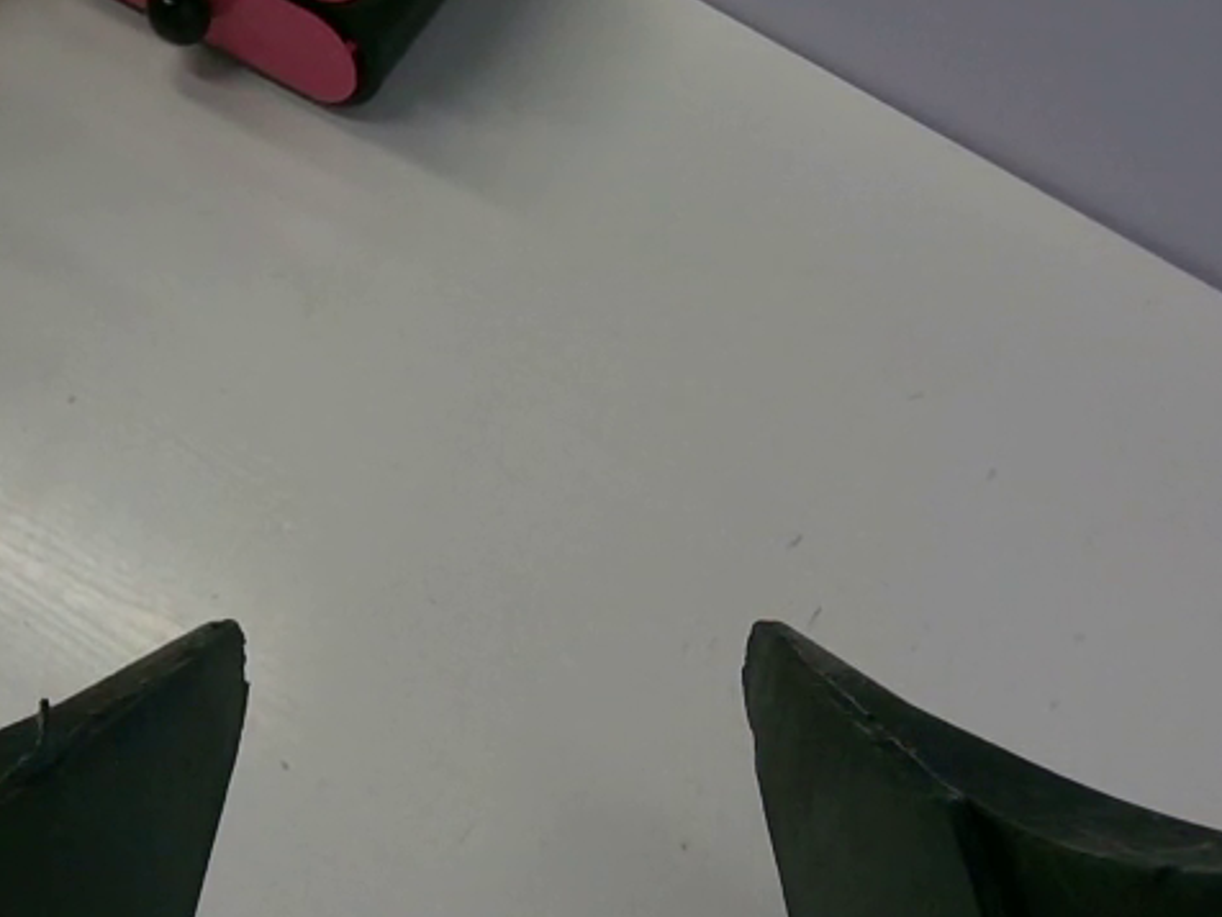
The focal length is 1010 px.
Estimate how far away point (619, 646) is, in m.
0.436
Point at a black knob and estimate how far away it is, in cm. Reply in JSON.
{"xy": [178, 6], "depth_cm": 47.2}
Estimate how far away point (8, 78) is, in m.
0.492
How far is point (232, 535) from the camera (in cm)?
42.5
